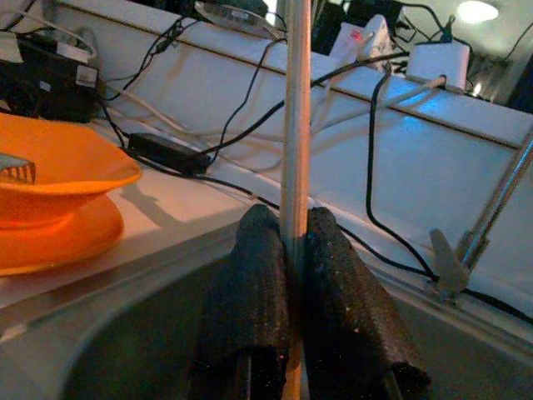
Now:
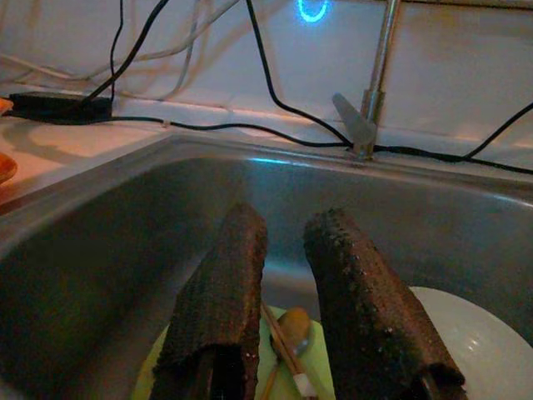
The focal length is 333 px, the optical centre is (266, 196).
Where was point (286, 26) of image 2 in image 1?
[398, 143]
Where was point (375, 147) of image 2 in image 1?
[461, 291]
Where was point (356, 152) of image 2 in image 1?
[439, 289]
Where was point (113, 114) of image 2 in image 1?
[208, 171]
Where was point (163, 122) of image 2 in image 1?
[251, 195]
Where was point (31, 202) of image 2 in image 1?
[127, 274]
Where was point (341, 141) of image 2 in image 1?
[423, 269]
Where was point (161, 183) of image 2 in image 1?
hidden
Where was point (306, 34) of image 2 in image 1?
[417, 157]
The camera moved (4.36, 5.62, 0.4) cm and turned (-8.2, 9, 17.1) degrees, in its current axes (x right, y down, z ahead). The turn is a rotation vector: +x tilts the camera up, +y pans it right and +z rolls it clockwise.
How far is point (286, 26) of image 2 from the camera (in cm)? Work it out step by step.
Match in image 1: (398, 143)
Lens distortion: small
With the camera's turn undone = (398, 143) rotated by (8.2, -9, -17.1) degrees = (317, 68)
Disparity in y = 68 - 26 = 42 px
Pixels from centre = 68 - 196 = -128 px
Depth = (focal length × move down - pixels from centre × move ahead) / disparity = (333 × 5.62 - (-128) × 0.4) / 42 = (1871.46 - (-51.2)) / 42 = 1922.66 / 42 = 45.8 cm
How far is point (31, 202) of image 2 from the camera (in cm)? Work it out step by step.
Match in image 1: (127, 274)
Lens distortion: small
With the camera's turn undone = (127, 274) rotated by (8.2, -9, -17.1) degrees = (92, 276)
Disparity in y = 276 - 202 = 74 px
Pixels from centre = 276 - 196 = 80 px
Depth = (focal length × move down - pixels from centre × move ahead) / disparity = (333 × 5.62 - 80 × 0.4) / 74 = (1871.46 - 32) / 74 = 1839.46 / 74 = 24.9 cm
